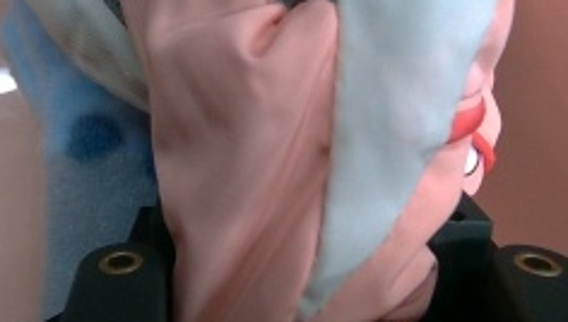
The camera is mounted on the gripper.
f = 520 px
### How far does the spot at (169, 207) lie from the point of view of this shot?
1: 5.6 inches
2: 19.2 inches
3: 3.0 inches
4: 10.4 inches
3

### 3 inches — is the spot at (46, 179) closer than that to the camera?
1: No
2: Yes
1

### the depth at the spot at (184, 219)?
1: 2.9 inches
2: 1.8 inches
1

### Checking: how far is the spot at (434, 34) from the spot at (169, 207)?
1: 1.7 inches
2: 3.6 inches
3: 7.4 inches
1

### how about the spot at (220, 200), is it farther than 6 inches from the camera
1: Yes
2: No
2

### Give me the depth of the spot at (205, 181).
1: 2.8 inches
2: 8.8 inches
3: 5.0 inches
1

### depth from camera for the spot at (352, 154)
1: 1.2 inches
2: 0.6 inches
3: 2.7 inches
3

### What's the depth to the spot at (434, 34)?
1: 2.5 inches
2: 4.2 inches
3: 7.0 inches
4: 11.6 inches
1

